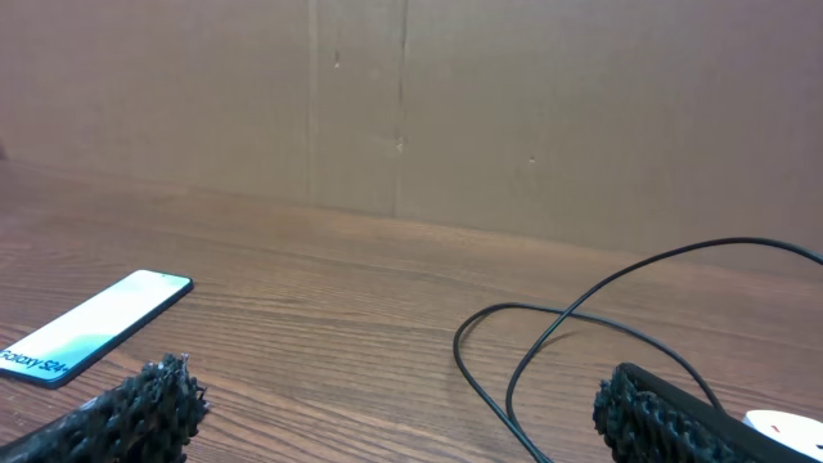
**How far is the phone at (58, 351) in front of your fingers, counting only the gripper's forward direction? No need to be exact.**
roughly 20 centimetres

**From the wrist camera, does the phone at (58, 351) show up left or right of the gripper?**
left

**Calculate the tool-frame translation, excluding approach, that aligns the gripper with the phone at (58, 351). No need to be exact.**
left 30 centimetres and down 17 centimetres

